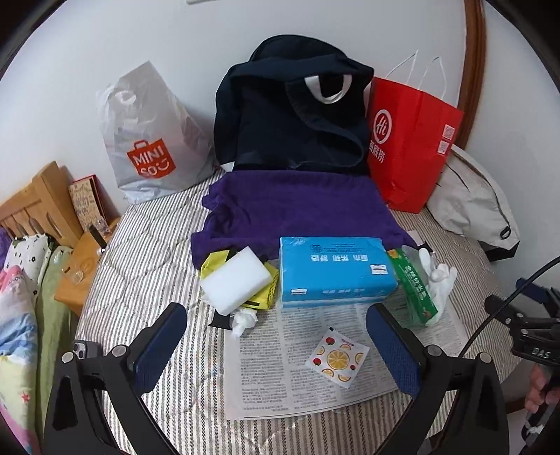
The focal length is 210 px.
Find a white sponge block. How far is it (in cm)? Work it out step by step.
Location: (244, 275)
Endpoints: (209, 301), (260, 262)
Apparent size = √((260 - 209)² + (301 - 262)²) = 64 px
Actual size ≈ 7.9 cm
Distance from the camera = focal length × actual size / apparent size = 210 × 7.9 / 64 = 25.9 cm
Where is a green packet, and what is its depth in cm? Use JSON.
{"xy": [422, 308], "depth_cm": 24.5}
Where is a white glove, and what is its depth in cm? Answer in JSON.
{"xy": [442, 277], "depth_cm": 27.2}
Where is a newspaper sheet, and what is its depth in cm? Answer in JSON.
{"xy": [267, 379], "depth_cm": 21.7}
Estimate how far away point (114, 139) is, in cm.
29.3
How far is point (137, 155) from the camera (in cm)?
33.6
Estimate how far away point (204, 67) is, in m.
0.380
